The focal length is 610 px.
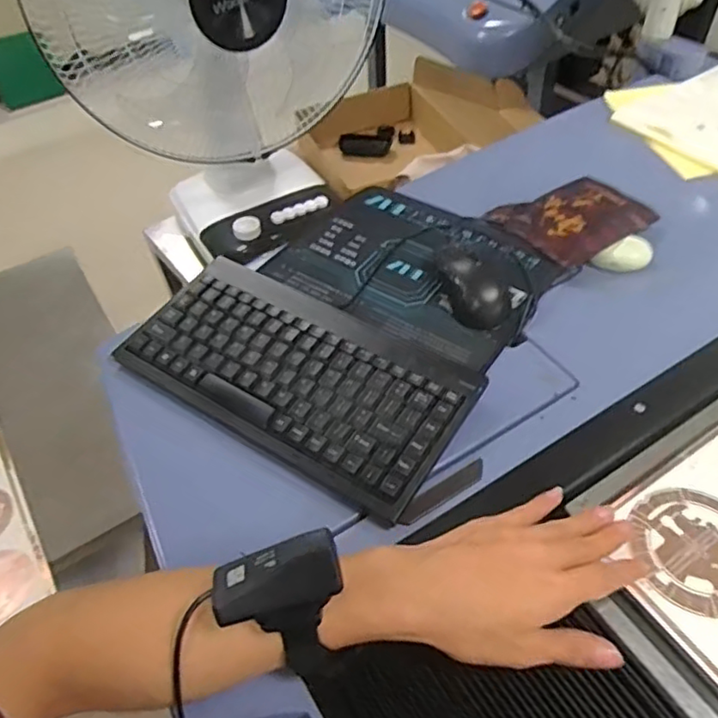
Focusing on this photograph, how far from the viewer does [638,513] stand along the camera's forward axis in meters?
0.439

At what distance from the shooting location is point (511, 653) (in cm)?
35.3

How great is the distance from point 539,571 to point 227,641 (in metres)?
0.186

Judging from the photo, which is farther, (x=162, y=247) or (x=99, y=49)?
(x=162, y=247)

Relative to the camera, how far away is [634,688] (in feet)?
1.209

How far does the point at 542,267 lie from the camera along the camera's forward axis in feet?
2.047

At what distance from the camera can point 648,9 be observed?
0.845 m

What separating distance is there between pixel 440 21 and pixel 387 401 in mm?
1466

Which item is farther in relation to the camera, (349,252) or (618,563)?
(349,252)

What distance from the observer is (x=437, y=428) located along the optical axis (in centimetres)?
46.8

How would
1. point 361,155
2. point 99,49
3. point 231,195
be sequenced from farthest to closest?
point 361,155
point 231,195
point 99,49

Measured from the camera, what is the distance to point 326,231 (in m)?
0.661

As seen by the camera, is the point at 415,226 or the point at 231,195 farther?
the point at 231,195

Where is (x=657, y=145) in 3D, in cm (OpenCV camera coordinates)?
(36.0, -25.7, 73.8)

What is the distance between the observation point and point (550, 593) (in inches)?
14.20

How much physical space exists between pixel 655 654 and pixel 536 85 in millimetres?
1607

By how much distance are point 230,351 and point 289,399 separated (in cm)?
7.7

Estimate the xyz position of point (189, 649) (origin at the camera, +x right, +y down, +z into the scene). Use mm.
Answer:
(-94, 162, 340)

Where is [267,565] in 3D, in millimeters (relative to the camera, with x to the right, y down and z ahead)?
(-49, 111, 328)

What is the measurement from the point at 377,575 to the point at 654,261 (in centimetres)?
47.4

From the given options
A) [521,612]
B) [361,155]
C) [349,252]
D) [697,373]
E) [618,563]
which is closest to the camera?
[521,612]

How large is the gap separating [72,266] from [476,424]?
922 mm

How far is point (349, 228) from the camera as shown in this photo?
2.184 ft
